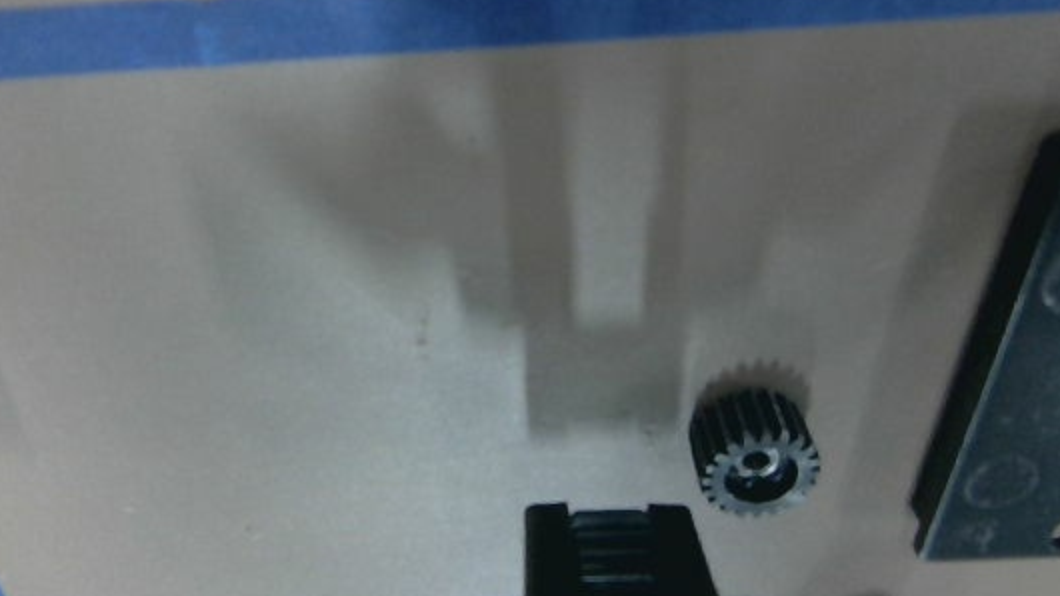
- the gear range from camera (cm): 16
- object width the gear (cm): 2
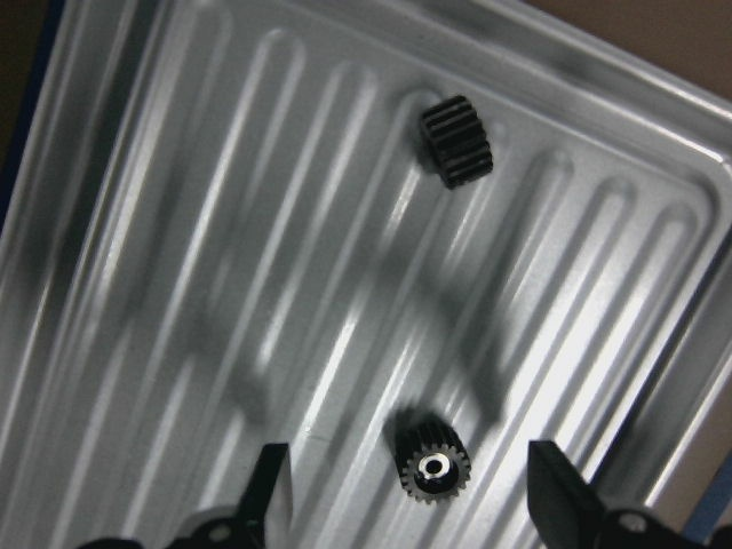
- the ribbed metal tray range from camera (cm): 15
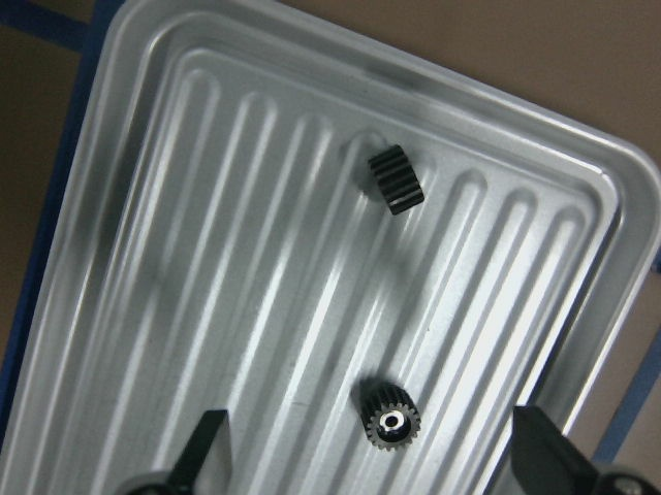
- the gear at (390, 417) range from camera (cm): 18
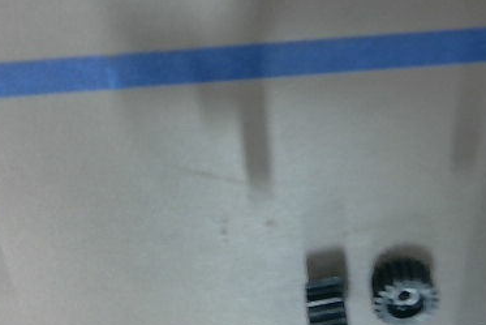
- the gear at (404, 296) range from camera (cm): 20
